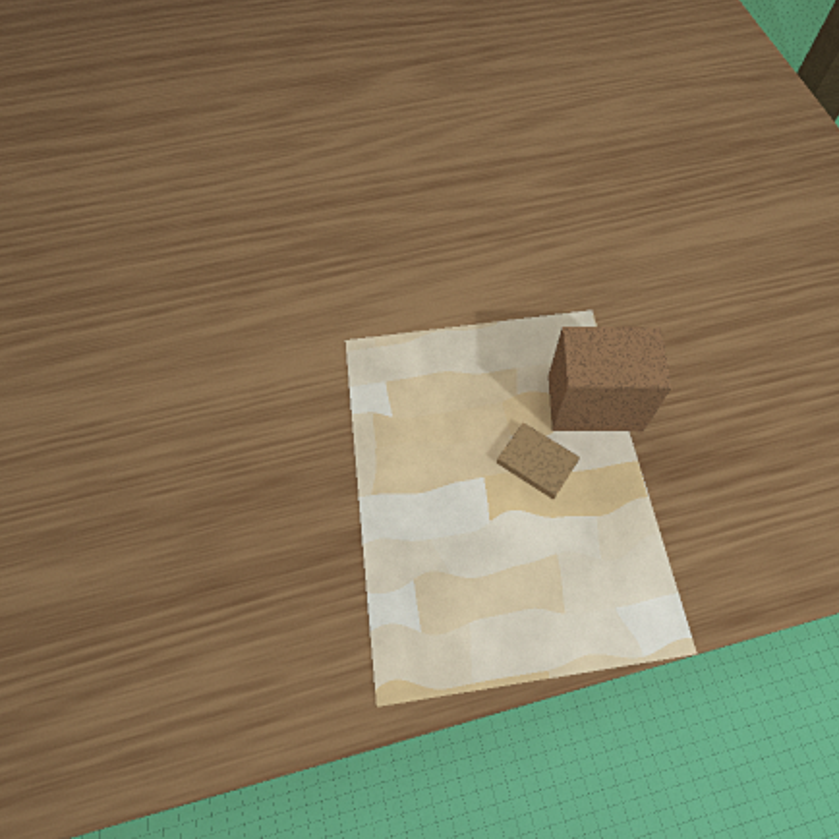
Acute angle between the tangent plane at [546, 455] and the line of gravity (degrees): 90 degrees
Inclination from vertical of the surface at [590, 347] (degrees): 90 degrees
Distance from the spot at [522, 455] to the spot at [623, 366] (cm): 12 centimeters
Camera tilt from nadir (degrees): 25 degrees
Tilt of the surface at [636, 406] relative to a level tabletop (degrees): 90 degrees
